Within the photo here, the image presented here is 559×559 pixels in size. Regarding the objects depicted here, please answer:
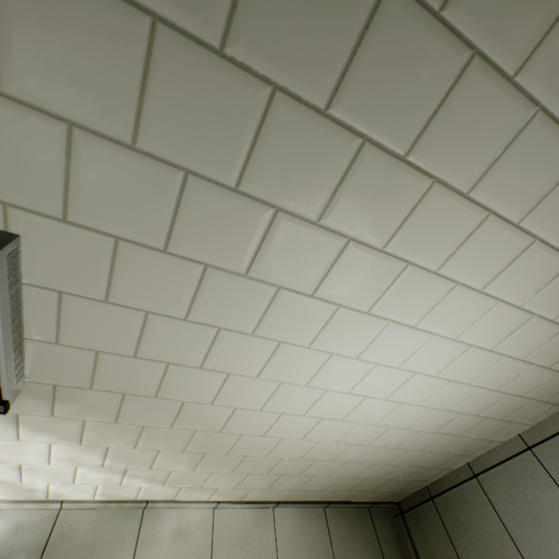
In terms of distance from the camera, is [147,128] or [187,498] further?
[187,498]

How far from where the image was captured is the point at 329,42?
578 mm

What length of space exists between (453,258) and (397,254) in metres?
0.21

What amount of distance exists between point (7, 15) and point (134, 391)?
1.18 meters

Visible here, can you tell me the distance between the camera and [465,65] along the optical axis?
0.63m

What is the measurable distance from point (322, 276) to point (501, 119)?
2.04 ft

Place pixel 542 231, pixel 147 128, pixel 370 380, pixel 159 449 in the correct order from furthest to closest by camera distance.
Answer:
pixel 159 449 > pixel 370 380 > pixel 542 231 > pixel 147 128

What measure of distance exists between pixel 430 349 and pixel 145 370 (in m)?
1.23

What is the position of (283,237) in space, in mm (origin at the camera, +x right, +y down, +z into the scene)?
(12, -127, 835)

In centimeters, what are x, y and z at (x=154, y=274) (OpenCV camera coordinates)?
(-38, -1, 86)

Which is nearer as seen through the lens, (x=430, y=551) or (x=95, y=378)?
(x=95, y=378)

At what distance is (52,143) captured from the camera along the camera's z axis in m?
0.62

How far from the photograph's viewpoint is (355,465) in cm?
201

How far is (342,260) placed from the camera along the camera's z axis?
91 cm

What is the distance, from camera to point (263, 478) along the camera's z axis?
1.95 m

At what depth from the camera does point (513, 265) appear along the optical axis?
1023mm

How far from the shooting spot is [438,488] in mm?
2420

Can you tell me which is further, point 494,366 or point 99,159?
point 494,366

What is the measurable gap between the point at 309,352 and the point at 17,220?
1029mm

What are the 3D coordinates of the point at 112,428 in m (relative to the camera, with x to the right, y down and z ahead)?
(-0.80, 0.71, 1.34)

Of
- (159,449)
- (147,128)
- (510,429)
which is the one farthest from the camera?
(510,429)

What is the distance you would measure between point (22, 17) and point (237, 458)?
1.99 metres

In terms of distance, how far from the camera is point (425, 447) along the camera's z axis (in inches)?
78.0
